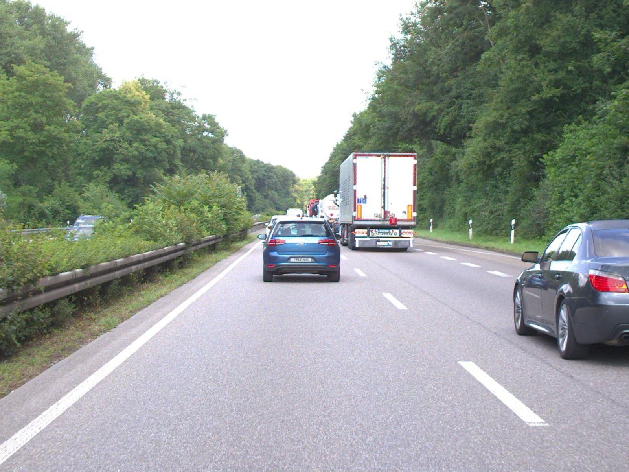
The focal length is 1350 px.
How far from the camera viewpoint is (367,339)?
16203 mm

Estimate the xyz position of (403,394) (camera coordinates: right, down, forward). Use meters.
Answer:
(0.76, 1.33, 11.39)

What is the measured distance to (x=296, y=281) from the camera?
29.8 metres

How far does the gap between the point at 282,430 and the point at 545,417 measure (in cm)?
203

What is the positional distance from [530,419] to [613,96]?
48.5m

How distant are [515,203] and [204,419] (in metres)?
62.4

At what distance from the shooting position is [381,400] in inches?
431

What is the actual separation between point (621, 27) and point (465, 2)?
19.7 metres

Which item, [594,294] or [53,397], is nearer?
[53,397]

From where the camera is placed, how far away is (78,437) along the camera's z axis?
9.08 m

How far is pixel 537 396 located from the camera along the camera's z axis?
11204mm

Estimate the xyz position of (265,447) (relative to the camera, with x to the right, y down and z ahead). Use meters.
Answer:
(-0.31, 1.36, 8.71)

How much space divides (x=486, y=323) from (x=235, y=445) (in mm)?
10339

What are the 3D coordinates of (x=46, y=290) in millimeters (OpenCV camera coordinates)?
(-3035, 619, 15250)

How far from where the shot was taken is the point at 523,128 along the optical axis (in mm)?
63090

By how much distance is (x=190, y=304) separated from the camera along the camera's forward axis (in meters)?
21.7

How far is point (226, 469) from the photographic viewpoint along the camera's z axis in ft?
26.1

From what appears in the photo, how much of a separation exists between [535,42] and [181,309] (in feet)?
153

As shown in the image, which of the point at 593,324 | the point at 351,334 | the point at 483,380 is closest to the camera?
the point at 483,380

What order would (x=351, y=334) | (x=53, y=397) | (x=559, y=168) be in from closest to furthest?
(x=53, y=397)
(x=351, y=334)
(x=559, y=168)

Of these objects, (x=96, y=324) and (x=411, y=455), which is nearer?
(x=411, y=455)

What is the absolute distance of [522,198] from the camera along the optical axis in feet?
225

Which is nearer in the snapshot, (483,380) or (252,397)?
(252,397)
